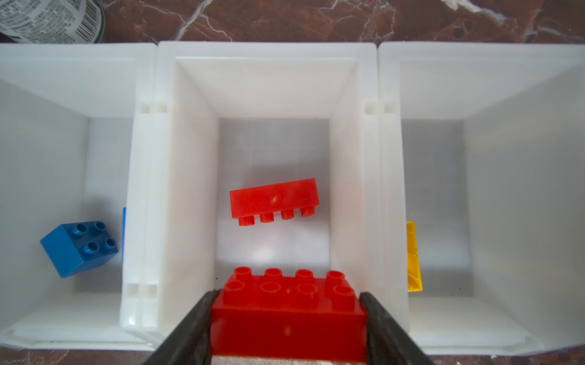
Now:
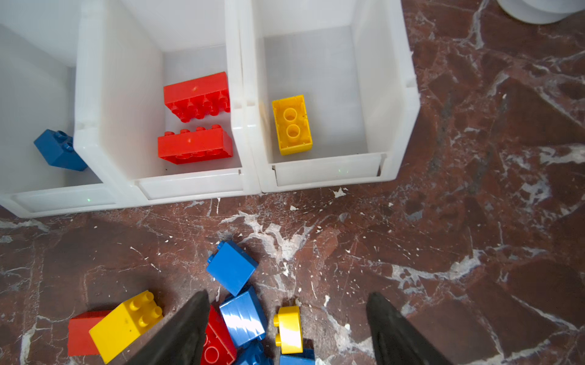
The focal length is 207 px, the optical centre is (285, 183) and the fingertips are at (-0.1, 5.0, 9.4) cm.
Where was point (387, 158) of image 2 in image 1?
[535, 344]
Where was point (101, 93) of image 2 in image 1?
[166, 240]
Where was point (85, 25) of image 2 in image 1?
[145, 125]
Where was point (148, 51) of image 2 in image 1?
[209, 128]
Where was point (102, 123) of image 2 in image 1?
[163, 288]
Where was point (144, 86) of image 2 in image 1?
[201, 182]
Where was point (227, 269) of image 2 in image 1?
out of view
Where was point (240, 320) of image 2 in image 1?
out of view
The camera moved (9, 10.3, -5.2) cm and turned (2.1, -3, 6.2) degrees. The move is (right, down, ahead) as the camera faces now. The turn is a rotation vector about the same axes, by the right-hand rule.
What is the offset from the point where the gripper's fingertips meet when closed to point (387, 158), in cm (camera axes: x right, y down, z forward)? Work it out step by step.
In image 1: (535, 344)
Lens distortion: small
Corrected for the turn = (535, 344) rotated by (-2.1, 3, -6.2) degrees = (590, 337)
Parallax in x = 590 − 387 = 203 px
Pixels from centre = 590 − 285 = 305 px
Depth = (focal length × move right − pixels from centre × move ahead) / parallax = (207 × 9 − 305 × (-5.2)) / 203 = (1863 − (-1586)) / 203 = 3449 / 203 = 17.0 cm
Right of the camera ≈ 8.4 cm
Down from the camera ≈ -1.9 cm
Offset = (right, down, depth) − fingertips = (8.4, -1.9, 17.0) − (-0.1, 5.0, 9.4) = (8.5, -6.9, 7.6) cm
Would closing now pinch that exact spot? no
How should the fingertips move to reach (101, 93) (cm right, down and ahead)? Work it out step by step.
In image 1: (166, 240)
Lens distortion: small
Corrected for the turn = (166, 240) rotated by (-2.1, 3, -6.2) degrees = (186, 258)
Parallax in y = 258 − 93 = 165 px
Pixels from centre = 258 − 183 = 75 px
Depth = (focal length × move down − pixels from centre × move ahead) / parallax = (207 × 10.3 − 75 × (-5.2)) / 165 = (2132.1 − (-390)) / 165 = 2522.1 / 165 = 15.3 cm
Right of the camera ≈ -13.7 cm
Down from the camera ≈ -6.3 cm
Offset = (right, down, depth) − fingertips = (-13.7, -6.3, 15.3) − (-0.1, 5.0, 9.4) = (-13.6, -11.3, 5.9) cm
Would closing now pinch that exact spot? no
